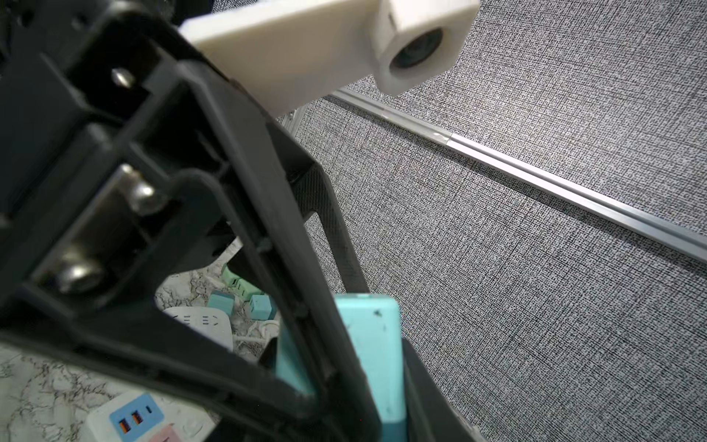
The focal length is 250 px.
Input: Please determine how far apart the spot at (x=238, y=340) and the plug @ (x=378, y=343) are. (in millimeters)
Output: roughly 427 millimeters
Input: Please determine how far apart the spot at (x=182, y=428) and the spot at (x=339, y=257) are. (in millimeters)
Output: roughly 318 millimeters
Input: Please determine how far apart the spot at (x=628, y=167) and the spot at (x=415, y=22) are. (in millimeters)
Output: roughly 579 millimeters
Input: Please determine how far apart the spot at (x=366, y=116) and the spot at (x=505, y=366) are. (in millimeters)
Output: roughly 633 millimeters
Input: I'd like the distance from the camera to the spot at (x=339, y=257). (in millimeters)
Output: roughly 110 millimeters
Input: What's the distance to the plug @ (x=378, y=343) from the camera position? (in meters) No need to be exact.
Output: roughly 0.07 meters
